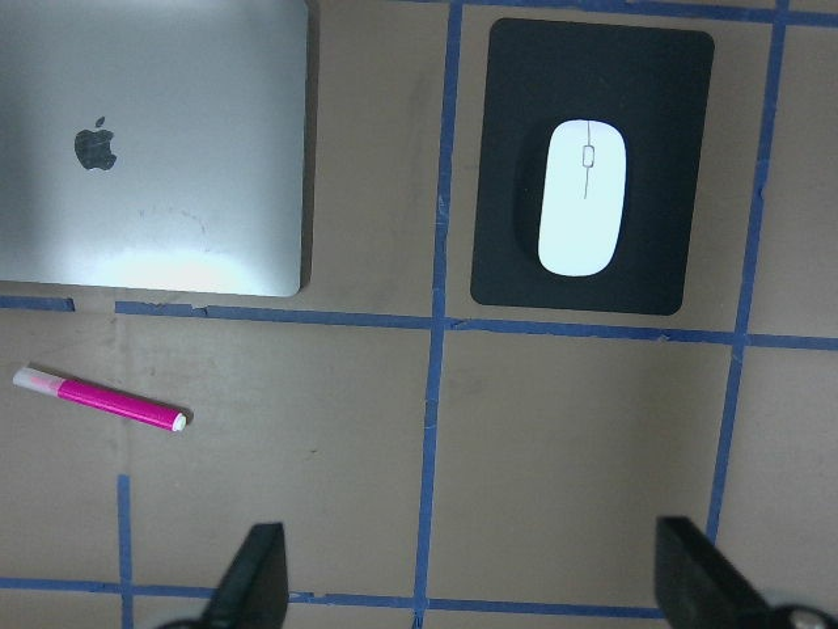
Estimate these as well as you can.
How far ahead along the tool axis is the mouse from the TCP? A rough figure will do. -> 293mm
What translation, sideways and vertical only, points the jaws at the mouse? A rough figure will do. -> right: 105mm, up: 141mm
